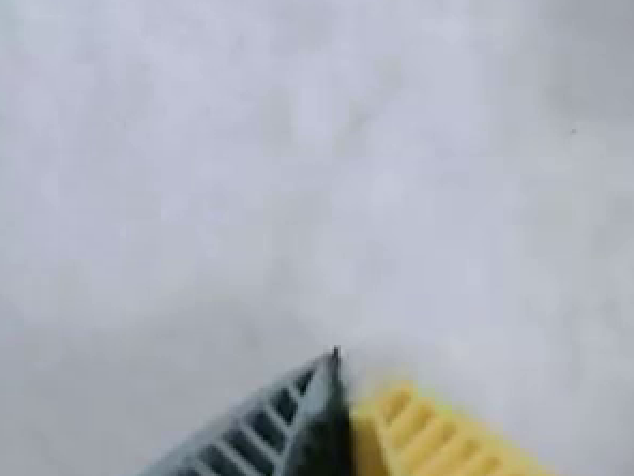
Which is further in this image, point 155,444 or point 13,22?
point 13,22

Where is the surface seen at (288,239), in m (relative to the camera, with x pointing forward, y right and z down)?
(0.174, -0.005, 0.000)

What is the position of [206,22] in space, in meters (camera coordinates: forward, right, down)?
(0.190, -0.021, -0.042)

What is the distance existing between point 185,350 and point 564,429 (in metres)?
0.07

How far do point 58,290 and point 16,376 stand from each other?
16 millimetres

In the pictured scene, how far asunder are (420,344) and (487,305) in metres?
0.01

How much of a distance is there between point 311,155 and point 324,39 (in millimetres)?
24

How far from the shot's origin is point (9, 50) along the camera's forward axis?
0.628 feet

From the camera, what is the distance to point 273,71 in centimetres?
18.5

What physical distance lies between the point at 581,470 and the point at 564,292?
3.0cm

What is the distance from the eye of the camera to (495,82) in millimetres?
179

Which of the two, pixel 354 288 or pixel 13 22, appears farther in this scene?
pixel 13 22

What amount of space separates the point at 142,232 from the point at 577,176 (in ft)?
0.26

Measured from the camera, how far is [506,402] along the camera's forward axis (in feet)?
0.53

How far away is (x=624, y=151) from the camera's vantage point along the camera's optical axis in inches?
6.79

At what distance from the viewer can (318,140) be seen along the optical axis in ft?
0.59

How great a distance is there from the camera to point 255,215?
17.6 cm

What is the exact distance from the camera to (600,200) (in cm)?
17.0

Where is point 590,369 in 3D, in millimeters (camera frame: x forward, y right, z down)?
(161, 46, 22)

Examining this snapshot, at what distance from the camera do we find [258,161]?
17.9cm
